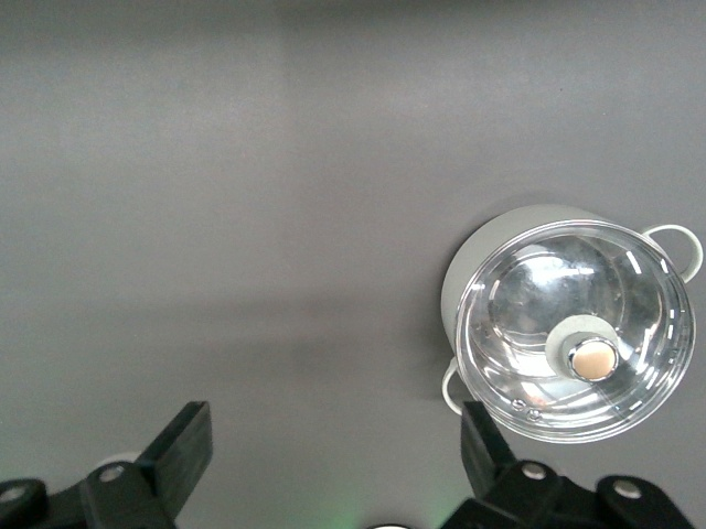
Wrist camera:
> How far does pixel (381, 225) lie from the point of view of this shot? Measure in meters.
0.568 m
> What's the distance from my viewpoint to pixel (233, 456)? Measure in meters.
0.671 m
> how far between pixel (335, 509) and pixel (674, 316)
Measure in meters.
0.552 m
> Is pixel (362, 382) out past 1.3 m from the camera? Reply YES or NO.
NO
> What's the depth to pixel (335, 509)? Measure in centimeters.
67.9 cm
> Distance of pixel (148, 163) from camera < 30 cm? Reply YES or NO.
NO
